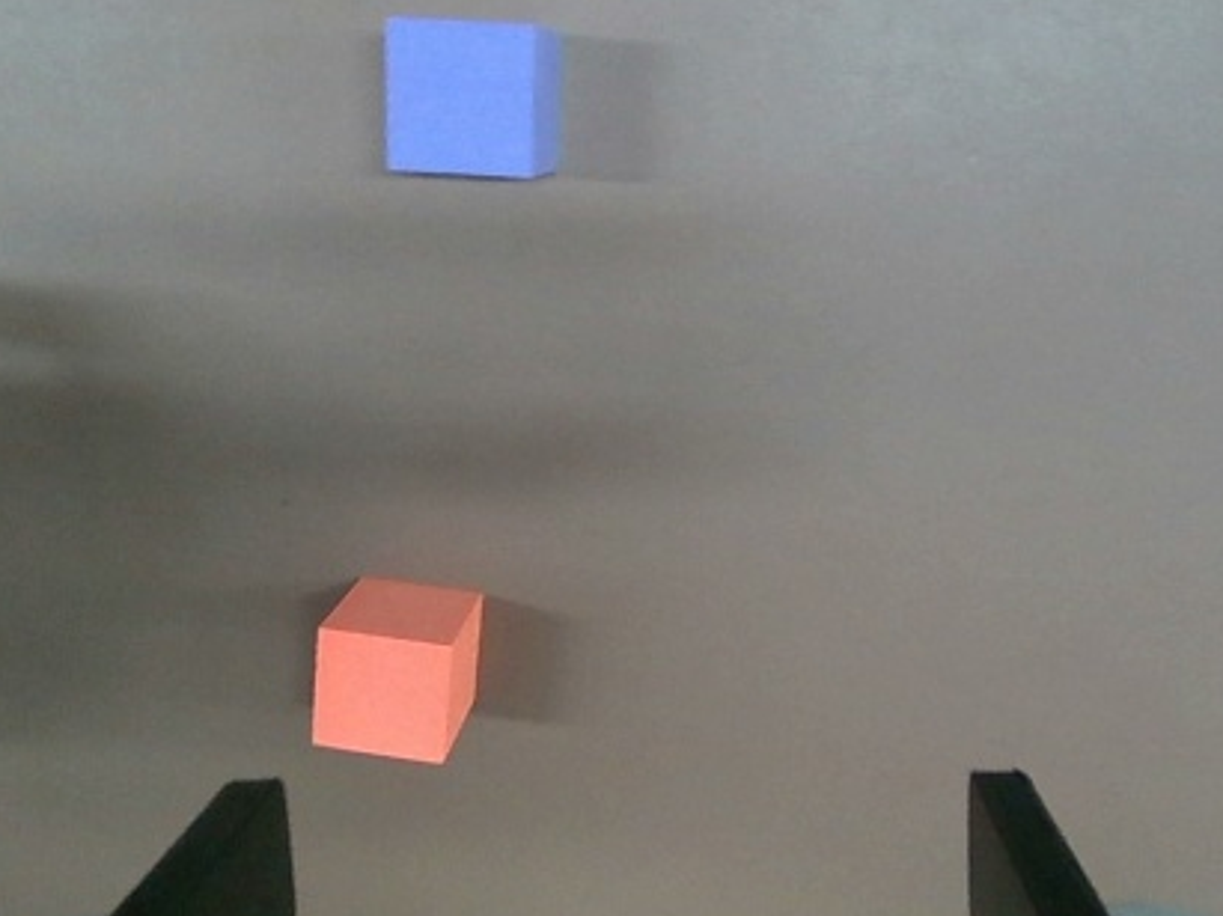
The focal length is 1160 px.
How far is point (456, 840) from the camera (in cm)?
60.2
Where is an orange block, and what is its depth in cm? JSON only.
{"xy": [397, 652], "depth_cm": 51.5}
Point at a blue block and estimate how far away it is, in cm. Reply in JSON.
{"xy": [471, 102], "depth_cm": 45.2}
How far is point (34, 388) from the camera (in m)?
0.555
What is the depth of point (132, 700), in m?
0.593
